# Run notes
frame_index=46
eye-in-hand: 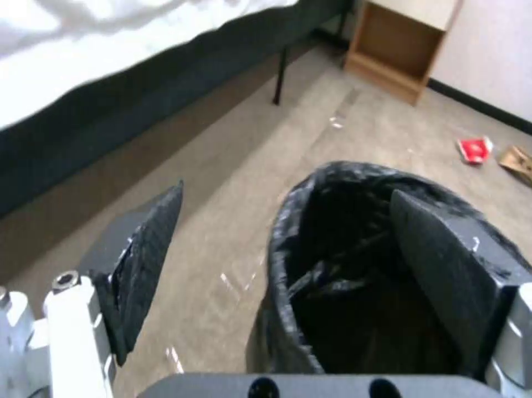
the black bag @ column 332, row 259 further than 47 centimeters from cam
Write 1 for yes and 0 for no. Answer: 0
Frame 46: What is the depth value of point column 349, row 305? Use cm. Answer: ~37.4 centimeters
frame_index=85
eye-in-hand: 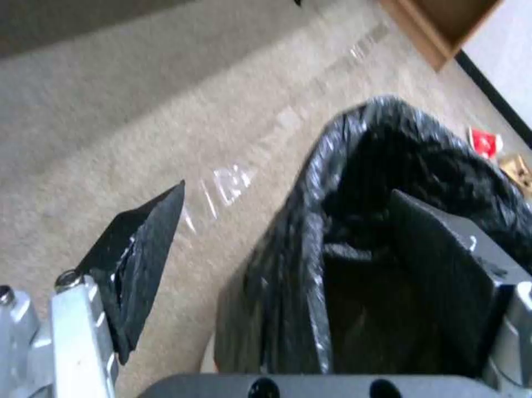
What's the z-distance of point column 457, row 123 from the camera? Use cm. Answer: ~110.5 centimeters
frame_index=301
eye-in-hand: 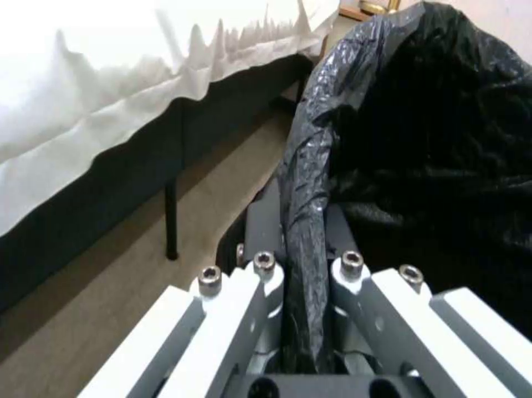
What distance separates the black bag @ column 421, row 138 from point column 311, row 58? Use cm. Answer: ~90.1 centimeters
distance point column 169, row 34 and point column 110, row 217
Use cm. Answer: ~22.2 centimeters
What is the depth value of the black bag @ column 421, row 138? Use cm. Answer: ~18.2 centimeters
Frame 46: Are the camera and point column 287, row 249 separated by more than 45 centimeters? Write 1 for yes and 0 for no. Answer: 0
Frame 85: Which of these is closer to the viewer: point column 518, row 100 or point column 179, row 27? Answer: Point column 179, row 27
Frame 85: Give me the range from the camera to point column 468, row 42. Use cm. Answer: ~143.6 centimeters
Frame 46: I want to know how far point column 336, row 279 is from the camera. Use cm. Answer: ~36.5 centimeters
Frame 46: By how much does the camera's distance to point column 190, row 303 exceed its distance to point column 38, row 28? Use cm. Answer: ~29.1 centimeters
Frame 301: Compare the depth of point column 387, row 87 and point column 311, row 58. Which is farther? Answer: Point column 311, row 58
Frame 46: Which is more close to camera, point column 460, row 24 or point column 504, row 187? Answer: Point column 504, row 187
